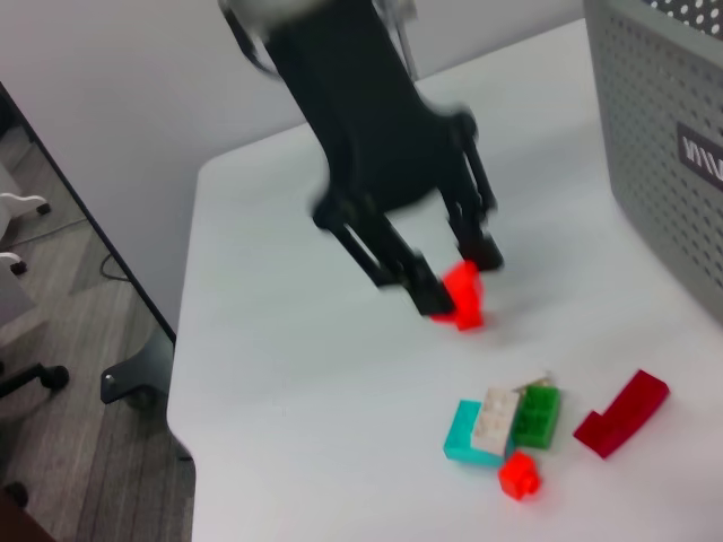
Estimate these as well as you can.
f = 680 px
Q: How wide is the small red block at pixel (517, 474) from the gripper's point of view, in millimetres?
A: 17
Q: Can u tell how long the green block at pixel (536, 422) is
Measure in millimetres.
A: 32
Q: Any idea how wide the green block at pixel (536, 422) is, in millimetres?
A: 19
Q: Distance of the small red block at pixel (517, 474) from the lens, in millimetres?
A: 311
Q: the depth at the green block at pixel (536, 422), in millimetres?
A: 335
